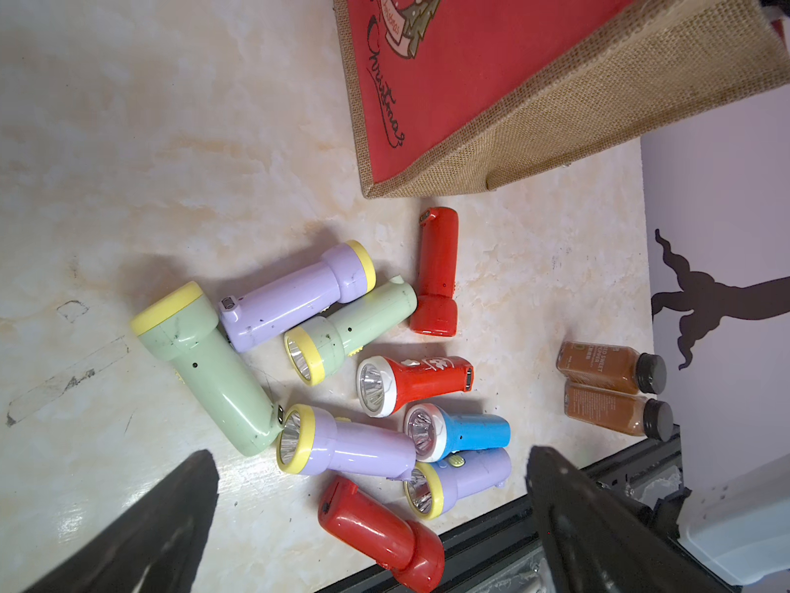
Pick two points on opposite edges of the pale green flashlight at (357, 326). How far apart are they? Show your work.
Real size ≈ 12.1 cm
Edge pixels: (293, 363), (415, 294)
Apparent size = sqrt((415 - 293)^2 + (363 - 294)^2) = 140 px
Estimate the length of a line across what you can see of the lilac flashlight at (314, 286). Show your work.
Real size ≈ 12.0 cm
Edge pixels: (224, 329), (371, 260)
Apparent size = sqrt((371 - 224)^2 + (329 - 260)^2) = 162 px
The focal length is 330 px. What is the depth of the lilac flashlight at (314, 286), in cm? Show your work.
Depth = focal length * real size / apparent size = 330 * 12.0 / 162 = 24.4 cm
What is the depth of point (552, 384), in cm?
45.6
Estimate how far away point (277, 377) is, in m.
0.275
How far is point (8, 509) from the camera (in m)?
0.193
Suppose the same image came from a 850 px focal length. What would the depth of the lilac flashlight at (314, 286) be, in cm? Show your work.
Depth = focal length * real size / apparent size = 850 * 12.0 / 162 = 63.0 cm
